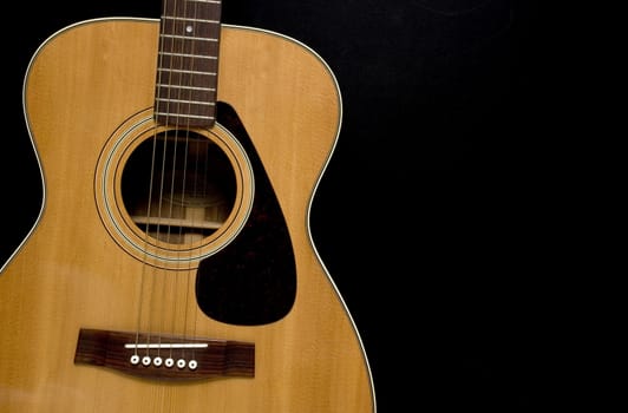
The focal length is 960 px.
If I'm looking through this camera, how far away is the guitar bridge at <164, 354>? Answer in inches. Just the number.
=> 33.4
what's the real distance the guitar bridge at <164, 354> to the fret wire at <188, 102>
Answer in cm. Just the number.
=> 22.8
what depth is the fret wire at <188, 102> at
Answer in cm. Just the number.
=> 87.6
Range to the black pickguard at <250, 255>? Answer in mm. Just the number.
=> 874
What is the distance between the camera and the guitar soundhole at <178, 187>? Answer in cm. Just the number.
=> 95.3
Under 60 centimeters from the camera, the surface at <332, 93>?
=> no
